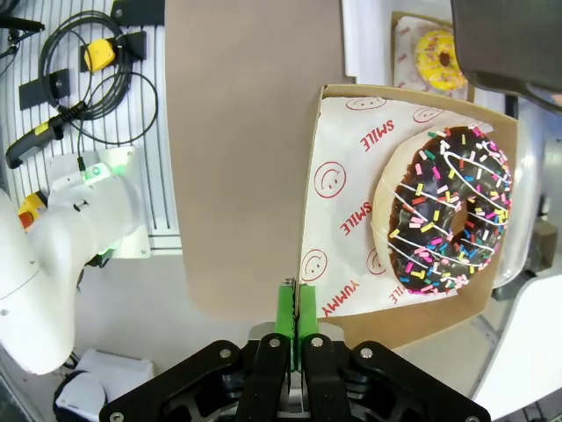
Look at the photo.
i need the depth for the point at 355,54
It's 388 millimeters away.
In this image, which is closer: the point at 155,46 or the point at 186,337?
The point at 155,46 is closer to the camera.
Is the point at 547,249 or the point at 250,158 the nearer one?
Pretty sure it's the point at 250,158.
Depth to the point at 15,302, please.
259 millimeters.
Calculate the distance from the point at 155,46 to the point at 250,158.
~316 millimeters
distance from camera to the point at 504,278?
It's roughly 355 millimeters from the lens.
